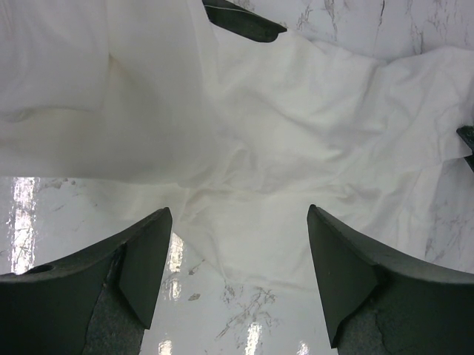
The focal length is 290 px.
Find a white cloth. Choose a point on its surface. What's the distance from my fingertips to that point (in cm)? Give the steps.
Where the fingertips would meet: at (237, 215), depth ≈ 14.9 cm
White cloth: at (229, 129), depth ≈ 24.8 cm
Ahead = object depth - fingertip depth = 24.8 - 14.9 = 9.9 cm
Right of the fingertips ≈ -0.8 cm
Down from the fingertips ≈ -6.0 cm
Total distance = √(ahead² + right² + down²) = √(9.9² + (-0.8)² + (-6.0)²) = 11.6 cm
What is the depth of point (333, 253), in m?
0.108
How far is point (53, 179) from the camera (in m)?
0.196
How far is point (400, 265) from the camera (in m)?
0.076
